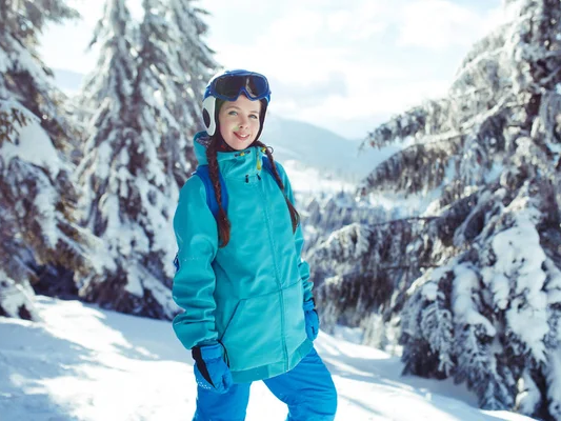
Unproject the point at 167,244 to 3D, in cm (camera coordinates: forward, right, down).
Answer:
(1199, -303, 92)

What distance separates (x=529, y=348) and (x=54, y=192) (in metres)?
7.36

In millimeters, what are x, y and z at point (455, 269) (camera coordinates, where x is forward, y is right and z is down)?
(6137, 2437, 829)

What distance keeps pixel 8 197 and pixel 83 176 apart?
17.3 ft

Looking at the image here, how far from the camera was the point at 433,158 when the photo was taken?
7.80 m

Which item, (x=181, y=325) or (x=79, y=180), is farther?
(x=79, y=180)

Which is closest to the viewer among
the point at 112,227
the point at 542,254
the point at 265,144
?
the point at 265,144

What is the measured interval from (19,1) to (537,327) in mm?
10343

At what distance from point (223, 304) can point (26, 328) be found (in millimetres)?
6029

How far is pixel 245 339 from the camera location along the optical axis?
87.9 inches

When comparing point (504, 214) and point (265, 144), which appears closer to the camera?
point (265, 144)

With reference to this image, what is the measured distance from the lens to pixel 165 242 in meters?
12.0

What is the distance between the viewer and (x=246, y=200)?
7.74 feet

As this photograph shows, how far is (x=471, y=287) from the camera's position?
19.2 ft

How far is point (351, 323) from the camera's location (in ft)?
26.8

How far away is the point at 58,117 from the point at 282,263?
7.47 metres

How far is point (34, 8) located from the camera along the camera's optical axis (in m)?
9.08

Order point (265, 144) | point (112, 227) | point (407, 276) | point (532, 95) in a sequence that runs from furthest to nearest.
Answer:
point (112, 227) → point (407, 276) → point (532, 95) → point (265, 144)

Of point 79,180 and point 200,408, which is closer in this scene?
point 200,408

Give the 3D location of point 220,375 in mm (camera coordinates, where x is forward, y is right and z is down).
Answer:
(2066, -279, 766)

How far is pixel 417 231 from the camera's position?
791 cm

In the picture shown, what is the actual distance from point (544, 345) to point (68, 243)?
7432 mm

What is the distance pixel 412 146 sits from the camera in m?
7.86
